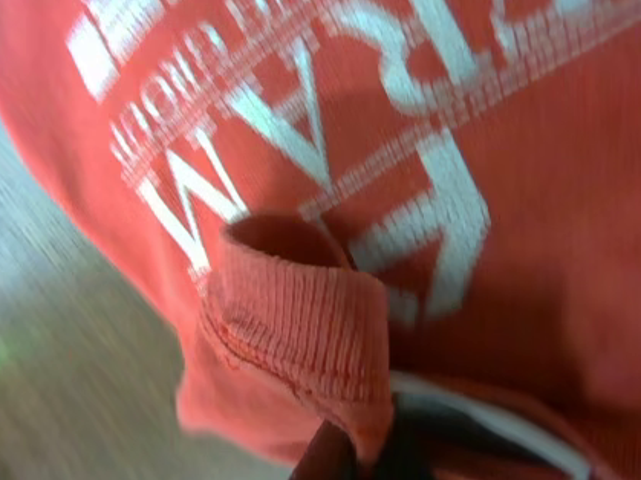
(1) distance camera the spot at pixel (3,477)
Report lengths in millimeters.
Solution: 262 millimeters
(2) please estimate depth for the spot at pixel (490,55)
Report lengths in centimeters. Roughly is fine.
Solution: 12 centimeters
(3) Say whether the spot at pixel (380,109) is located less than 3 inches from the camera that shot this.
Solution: No
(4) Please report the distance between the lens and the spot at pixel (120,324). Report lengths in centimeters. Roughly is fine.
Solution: 21 centimeters
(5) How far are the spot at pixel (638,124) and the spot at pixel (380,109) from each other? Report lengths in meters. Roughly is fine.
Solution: 0.06 meters
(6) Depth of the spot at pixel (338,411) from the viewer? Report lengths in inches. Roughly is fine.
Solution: 3 inches
